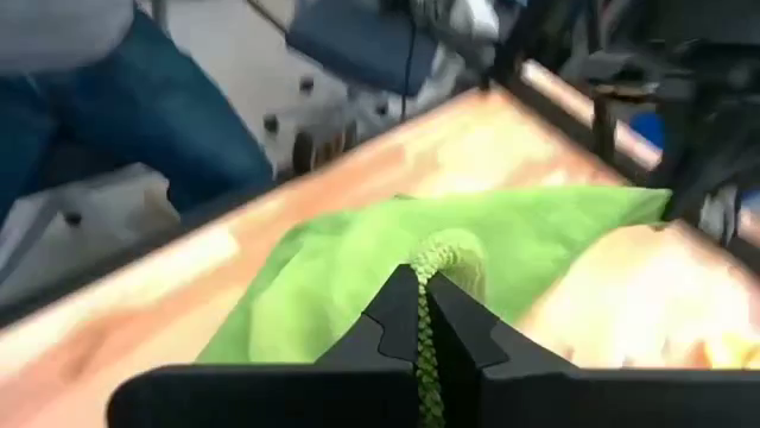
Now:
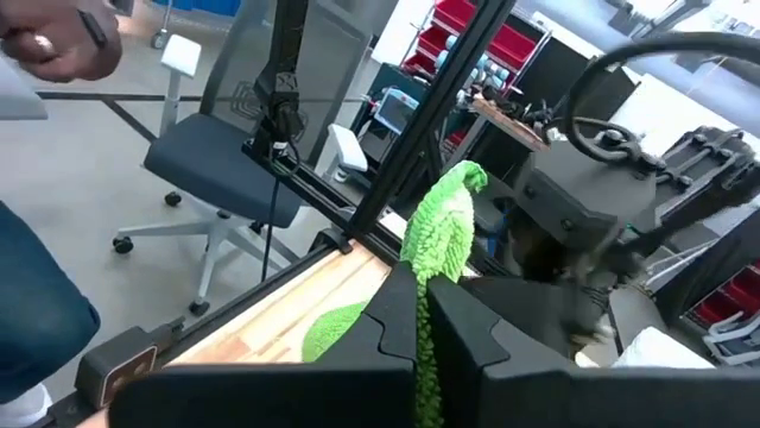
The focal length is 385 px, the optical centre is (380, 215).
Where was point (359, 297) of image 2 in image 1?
[501, 130]
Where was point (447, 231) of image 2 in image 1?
moved
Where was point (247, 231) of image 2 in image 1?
[373, 114]
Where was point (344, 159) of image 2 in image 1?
[477, 20]
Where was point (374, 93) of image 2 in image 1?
out of view
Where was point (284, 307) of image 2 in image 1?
[434, 128]
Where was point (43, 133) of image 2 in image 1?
[200, 27]
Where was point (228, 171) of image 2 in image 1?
[360, 44]
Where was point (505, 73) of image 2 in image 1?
out of view
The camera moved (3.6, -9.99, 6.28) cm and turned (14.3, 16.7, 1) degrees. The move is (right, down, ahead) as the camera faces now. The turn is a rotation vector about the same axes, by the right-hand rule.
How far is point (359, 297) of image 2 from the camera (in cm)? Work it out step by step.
Match in image 1: (501, 130)
Lens distortion: small
With the camera's turn undone = (501, 130) rotated by (-14.3, -16.7, -1) degrees = (383, 229)
Shift in y = 229 - 297 = -68 px
Pixels from centre = 229 - 215 = 14 px
Depth = (focal length * move down - pixels from centre * move ahead) / shift = (385 * (-9.99) - 14 * 6.28) / (-68) = (-3846.15 - 87.92) / (-68) = -3934.07 / (-68) = 57.9 cm
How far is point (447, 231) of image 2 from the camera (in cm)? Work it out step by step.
Match in image 1: it moved, so can't triangulate
Depth ≈ 10.8 cm
